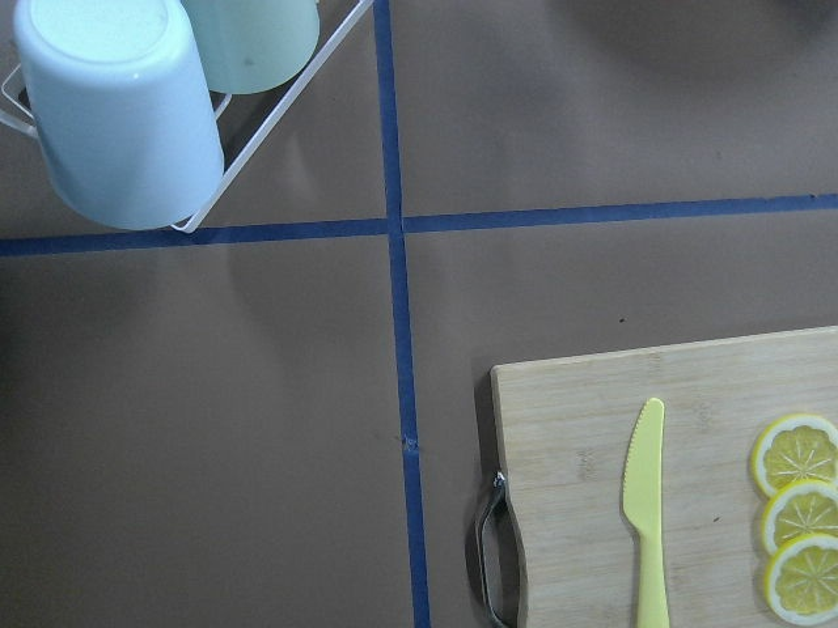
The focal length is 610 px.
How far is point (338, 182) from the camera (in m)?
0.369
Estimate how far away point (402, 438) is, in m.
0.371
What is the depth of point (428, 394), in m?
0.372
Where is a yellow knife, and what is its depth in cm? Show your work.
Position in the image: (648, 510)
Opposite edges: (622, 513), (661, 512)
Size in the image = √((661 − 622)² + (513 − 512)²) = 39 px
True size ≈ 2.4 cm
Distance = focal length × true size / size in the image = 610 × 2.4 / 39 = 37.5 cm
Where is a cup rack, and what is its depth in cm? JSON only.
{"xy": [276, 115], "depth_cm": 36.4}
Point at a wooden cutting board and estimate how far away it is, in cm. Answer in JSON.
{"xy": [576, 432], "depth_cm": 36.4}
